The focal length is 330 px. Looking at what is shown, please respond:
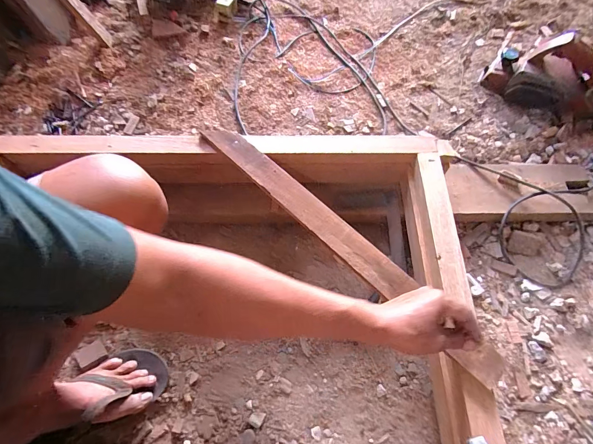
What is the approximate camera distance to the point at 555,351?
61.7 cm

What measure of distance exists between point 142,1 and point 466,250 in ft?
3.803

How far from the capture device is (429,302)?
40.0 centimetres

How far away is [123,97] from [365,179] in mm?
682

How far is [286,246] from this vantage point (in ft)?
2.411

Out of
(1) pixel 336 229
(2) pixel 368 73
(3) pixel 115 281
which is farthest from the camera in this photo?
(2) pixel 368 73

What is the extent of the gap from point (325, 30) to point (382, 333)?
0.969 m

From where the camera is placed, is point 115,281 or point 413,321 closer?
point 115,281

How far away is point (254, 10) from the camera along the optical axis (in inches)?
40.22

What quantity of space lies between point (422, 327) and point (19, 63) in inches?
47.81

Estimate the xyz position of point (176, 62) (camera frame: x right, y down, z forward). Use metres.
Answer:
(-0.339, -0.452, 0.932)

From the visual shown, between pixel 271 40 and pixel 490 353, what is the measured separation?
3.163 feet

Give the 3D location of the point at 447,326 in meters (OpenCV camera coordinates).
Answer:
(0.195, 0.135, 0.425)

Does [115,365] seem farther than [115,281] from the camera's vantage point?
Yes

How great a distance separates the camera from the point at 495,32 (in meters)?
0.977

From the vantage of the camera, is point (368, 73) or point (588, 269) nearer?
point (588, 269)

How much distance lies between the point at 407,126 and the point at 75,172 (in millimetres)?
753

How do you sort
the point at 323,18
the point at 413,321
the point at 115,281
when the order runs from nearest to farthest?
the point at 115,281, the point at 413,321, the point at 323,18

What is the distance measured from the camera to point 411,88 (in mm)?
915

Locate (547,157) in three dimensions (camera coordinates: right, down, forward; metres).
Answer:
(0.594, -0.152, 0.781)

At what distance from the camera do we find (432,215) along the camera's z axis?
58.5 cm

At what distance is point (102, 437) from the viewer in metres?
0.558

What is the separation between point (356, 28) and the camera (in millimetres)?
1016
